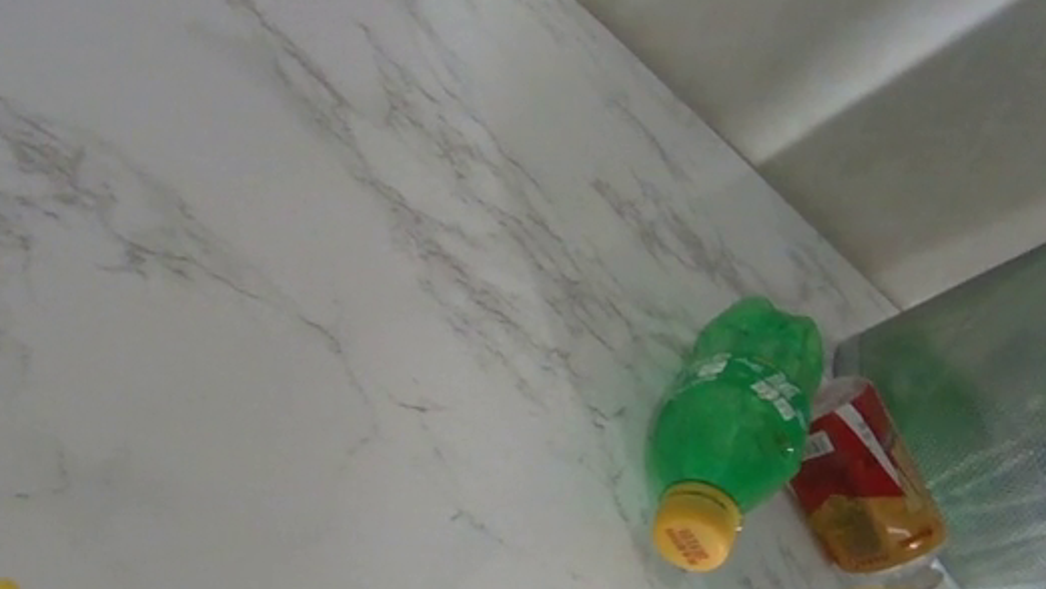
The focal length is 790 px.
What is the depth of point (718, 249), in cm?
50.5
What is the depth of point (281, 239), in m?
0.263
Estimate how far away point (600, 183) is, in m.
0.432
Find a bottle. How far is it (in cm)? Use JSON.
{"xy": [730, 423], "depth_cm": 32.3}
